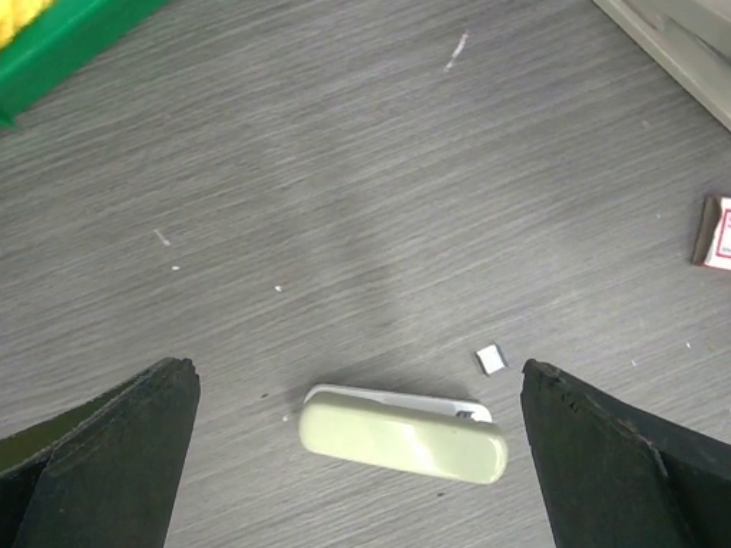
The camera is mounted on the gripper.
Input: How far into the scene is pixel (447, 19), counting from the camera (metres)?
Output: 0.305 m
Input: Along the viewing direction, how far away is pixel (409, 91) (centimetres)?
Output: 30.6 cm
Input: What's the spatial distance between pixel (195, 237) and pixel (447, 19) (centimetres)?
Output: 17.8 cm
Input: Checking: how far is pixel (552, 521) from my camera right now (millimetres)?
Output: 124 mm
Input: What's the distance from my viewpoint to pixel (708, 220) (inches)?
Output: 12.5 in
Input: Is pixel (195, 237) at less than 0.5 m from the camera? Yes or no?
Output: Yes
